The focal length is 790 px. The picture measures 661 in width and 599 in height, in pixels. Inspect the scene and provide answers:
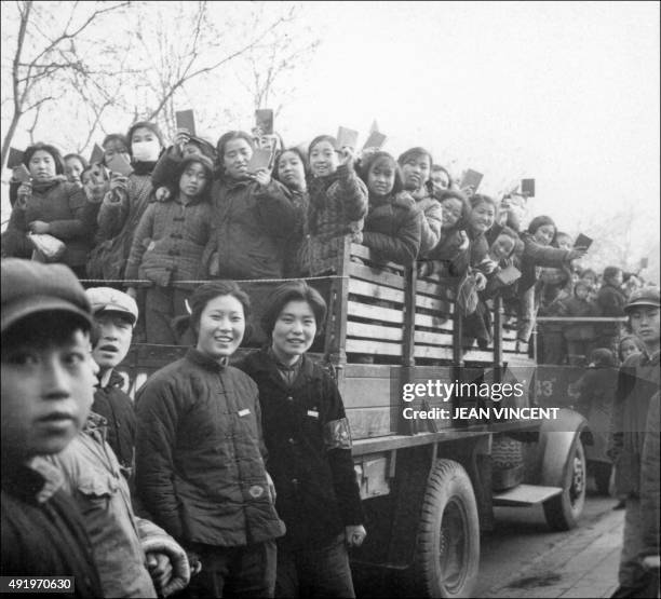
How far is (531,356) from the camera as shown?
709 centimetres

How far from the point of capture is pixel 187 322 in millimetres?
3381

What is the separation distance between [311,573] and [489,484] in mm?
2585

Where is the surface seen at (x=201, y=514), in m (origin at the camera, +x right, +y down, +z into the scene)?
(-0.40, 0.67, 2.49)

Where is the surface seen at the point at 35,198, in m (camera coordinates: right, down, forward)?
(-1.93, -0.66, 5.18)

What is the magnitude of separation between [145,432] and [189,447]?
0.16 metres

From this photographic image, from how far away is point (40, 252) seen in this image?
488 centimetres

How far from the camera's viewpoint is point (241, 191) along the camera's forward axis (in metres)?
4.31

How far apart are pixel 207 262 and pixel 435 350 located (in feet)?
4.86

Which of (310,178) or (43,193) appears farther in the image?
(43,193)

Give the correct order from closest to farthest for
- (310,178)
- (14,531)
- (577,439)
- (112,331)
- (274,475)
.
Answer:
(14,531) < (112,331) < (274,475) < (310,178) < (577,439)

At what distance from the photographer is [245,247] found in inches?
163

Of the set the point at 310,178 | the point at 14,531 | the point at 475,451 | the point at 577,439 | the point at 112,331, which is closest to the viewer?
the point at 14,531

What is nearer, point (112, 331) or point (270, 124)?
point (112, 331)

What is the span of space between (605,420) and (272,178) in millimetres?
4466

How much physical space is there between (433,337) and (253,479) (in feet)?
7.81

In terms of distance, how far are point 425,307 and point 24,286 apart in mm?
3892

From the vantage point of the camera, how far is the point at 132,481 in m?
2.46

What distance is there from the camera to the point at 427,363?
16.0ft

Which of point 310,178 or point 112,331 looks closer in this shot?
point 112,331

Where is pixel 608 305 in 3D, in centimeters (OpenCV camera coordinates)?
(293, 7, 834)

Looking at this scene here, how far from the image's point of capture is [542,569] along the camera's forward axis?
5570mm

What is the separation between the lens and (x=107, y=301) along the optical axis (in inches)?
85.7
